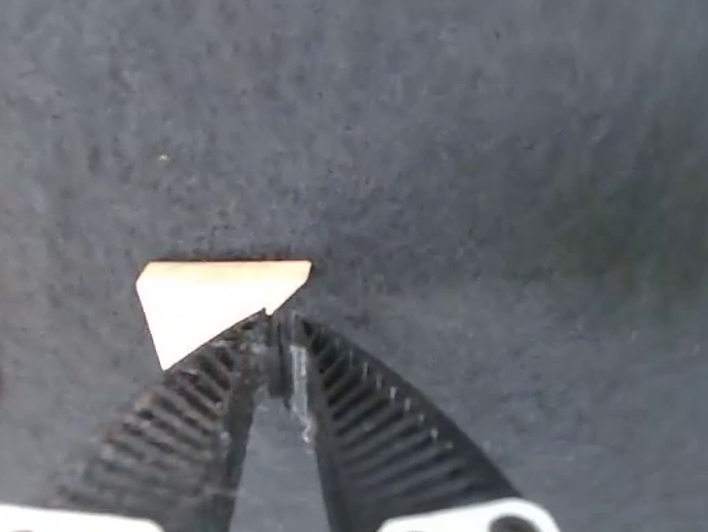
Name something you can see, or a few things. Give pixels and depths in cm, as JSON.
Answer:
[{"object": "pale triangle", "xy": [221, 296], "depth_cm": 12.7}]

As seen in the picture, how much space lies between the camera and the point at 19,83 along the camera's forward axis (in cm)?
10.7

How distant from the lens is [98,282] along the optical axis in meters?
0.131

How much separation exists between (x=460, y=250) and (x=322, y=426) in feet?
0.159

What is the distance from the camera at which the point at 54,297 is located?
0.438 feet

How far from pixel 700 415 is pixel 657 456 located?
0.052 feet

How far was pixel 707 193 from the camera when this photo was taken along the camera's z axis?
0.395 feet

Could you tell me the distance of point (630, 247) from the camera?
0.127 m

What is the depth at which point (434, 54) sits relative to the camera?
0.105 meters

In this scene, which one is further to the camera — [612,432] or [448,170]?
[612,432]

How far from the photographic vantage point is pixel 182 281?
0.126 meters

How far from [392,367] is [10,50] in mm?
100

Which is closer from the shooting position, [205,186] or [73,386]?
[205,186]

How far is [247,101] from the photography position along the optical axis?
109 mm

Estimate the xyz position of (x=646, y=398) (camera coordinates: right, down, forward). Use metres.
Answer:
(0.068, 0.031, 0.150)

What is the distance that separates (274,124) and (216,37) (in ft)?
0.059

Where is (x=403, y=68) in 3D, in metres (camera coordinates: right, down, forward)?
(0.009, -0.034, 0.106)

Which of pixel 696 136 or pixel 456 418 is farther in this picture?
pixel 456 418
